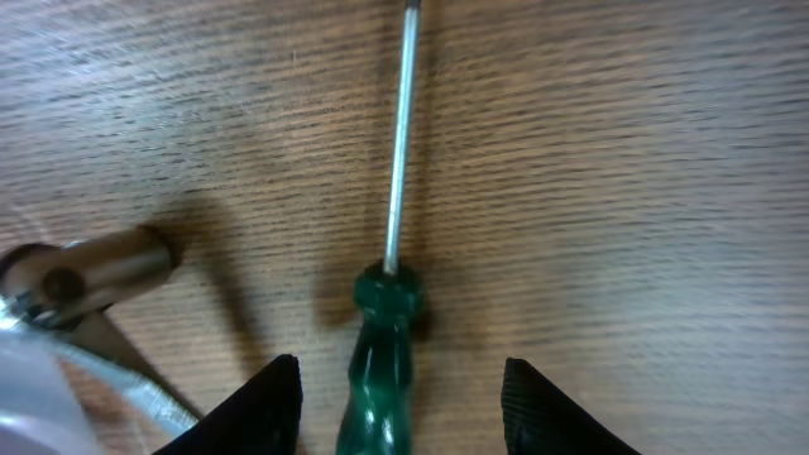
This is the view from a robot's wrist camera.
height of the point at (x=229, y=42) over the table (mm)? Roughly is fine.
Its height is 0 mm.

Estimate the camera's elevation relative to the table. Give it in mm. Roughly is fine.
It's 92 mm up.

